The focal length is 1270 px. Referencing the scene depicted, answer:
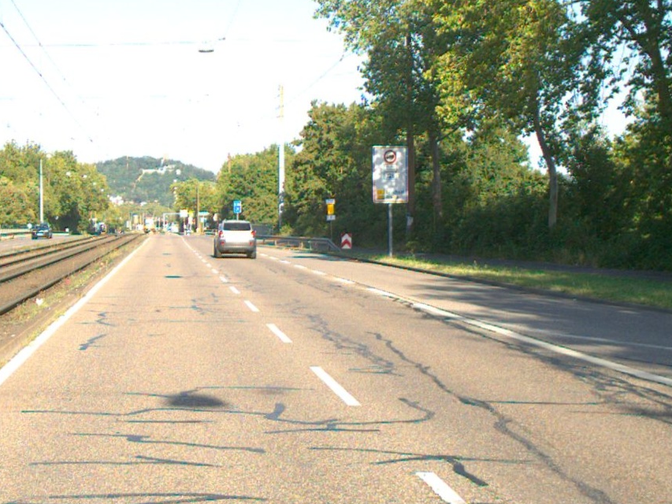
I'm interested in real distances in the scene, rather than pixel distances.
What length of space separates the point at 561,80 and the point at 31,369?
2742 centimetres

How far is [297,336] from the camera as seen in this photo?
17983 mm

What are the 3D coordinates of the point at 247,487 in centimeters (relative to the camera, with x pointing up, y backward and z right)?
(-134, -760, -53)

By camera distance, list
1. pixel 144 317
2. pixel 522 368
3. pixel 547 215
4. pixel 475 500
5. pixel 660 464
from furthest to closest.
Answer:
pixel 547 215 → pixel 144 317 → pixel 522 368 → pixel 660 464 → pixel 475 500

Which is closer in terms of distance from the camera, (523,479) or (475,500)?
(475,500)

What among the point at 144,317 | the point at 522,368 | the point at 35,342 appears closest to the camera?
the point at 522,368

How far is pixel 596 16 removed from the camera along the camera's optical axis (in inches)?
1453

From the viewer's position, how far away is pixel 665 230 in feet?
143

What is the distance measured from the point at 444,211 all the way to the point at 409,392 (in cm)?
5243

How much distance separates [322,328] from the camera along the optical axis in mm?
19655

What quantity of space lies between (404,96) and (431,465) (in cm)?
5528

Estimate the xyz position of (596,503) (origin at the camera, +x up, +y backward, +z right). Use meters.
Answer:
(-1.35, -7.40, 1.46)

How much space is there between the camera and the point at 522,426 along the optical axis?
10.2 metres

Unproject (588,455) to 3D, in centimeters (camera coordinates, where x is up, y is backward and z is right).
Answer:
(-133, -902, 172)

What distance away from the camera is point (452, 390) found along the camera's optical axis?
12.4 m

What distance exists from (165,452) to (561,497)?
8.71 feet

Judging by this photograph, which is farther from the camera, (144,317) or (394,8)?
(394,8)

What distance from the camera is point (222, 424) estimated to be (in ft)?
32.8

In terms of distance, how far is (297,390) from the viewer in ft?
39.3

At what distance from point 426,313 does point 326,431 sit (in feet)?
45.3

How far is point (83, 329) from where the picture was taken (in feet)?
60.7

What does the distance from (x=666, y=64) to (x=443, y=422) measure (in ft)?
103
